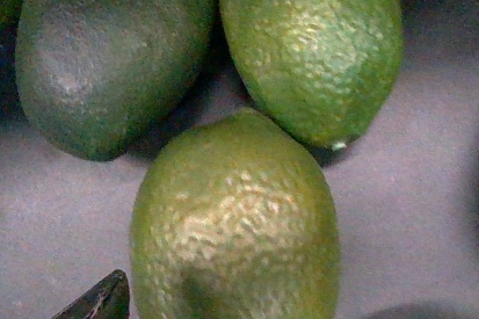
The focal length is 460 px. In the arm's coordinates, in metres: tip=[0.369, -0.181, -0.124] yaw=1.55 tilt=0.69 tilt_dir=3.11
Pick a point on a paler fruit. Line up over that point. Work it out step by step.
Paler fruit: at (233, 252)
Going straight down, the gripper lands at: (306, 285)
Gap right in the picture ≈ -0.020 m
Gap up in the picture ≈ 0.009 m
Picture right, in the arm's axes = (cos(yaw), sin(yaw)) = (cos(1.55), sin(1.55)) = (0.021, 1.000)
Picture up, in the arm's axes = (-sin(yaw), cos(yaw)) = (-1.000, 0.021)
Move = gap right · picture right + gap up · picture up = -0.020 · (0.021, 1.000) + 0.009 · (-1.000, 0.021) = (-0.009, -0.020) m
Goal = tip + move = (0.369, -0.181) + (-0.009, -0.020) = (0.360, -0.201) m
Distance to move = √((-0.009)² + (-0.020)²) = 0.022 m
Already lined up (within 0.02 m)? 0.022 ≥ 0.02, so no
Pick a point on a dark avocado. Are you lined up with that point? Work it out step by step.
Dark avocado: at (111, 31)
Going straight down, the gripper lands at: (306, 285)
Gap right in the picture ≈ -0.056 m
Gap up in the picture ≈ 0.071 m
Picture right, in the arm's axes = (cos(yaw), sin(yaw)) = (cos(1.55), sin(1.55)) = (0.021, 1.000)
Picture up, in the arm's axes = (-sin(yaw), cos(yaw)) = (-1.000, 0.021)
Move = gap right · picture right + gap up · picture up = -0.056 · (0.021, 1.000) + 0.071 · (-1.000, 0.021) = (-0.072, -0.055) m
Goal = tip + move = (0.369, -0.181) + (-0.072, -0.055) = (0.297, -0.236) m
Distance to move = √((-0.072)² + (-0.055)²) = 0.091 m
Lined up (within 0.02 m)? 0.091 ≥ 0.02, so no
